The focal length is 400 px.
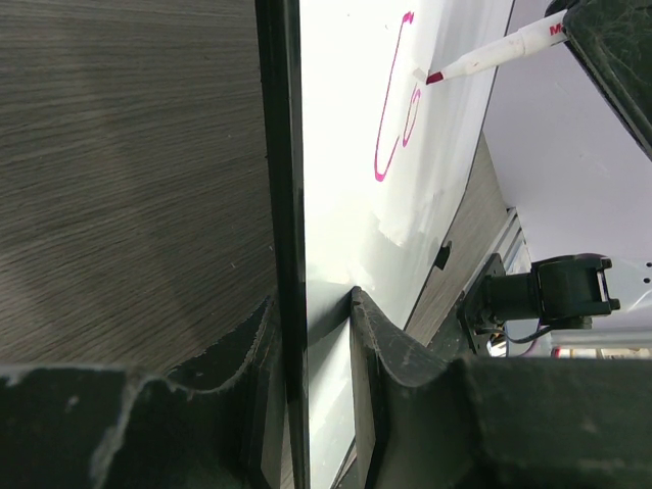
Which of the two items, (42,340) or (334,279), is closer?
(334,279)

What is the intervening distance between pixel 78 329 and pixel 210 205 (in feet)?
0.323

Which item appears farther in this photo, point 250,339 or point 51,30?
point 51,30

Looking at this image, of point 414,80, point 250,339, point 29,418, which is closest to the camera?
point 29,418

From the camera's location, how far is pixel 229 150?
0.261 meters

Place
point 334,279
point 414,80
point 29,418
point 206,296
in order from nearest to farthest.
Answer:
point 29,418, point 334,279, point 414,80, point 206,296

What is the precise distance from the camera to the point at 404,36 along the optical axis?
127 mm

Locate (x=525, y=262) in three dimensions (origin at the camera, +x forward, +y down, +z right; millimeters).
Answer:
(786, 36, 394)

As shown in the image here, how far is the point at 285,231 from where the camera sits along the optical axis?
0.091m

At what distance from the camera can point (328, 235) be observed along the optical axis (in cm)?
11.3

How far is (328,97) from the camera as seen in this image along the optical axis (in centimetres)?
9.0

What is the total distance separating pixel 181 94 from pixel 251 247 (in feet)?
0.335

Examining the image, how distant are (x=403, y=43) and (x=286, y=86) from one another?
7.3 centimetres

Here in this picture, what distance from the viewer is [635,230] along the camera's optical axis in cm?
69.9

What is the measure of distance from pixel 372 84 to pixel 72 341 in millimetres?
163

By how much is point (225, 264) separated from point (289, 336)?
0.459 feet

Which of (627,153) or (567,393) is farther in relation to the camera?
(627,153)

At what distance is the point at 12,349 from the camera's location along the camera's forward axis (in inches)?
6.16

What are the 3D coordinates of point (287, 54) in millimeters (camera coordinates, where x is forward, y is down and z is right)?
(70, -33, -7)

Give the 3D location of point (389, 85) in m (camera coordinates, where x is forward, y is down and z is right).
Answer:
(0.129, -0.051, 0.020)

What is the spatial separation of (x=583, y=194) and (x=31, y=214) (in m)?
0.811

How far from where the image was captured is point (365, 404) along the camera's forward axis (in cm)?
8.1

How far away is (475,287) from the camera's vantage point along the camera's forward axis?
1.759 ft
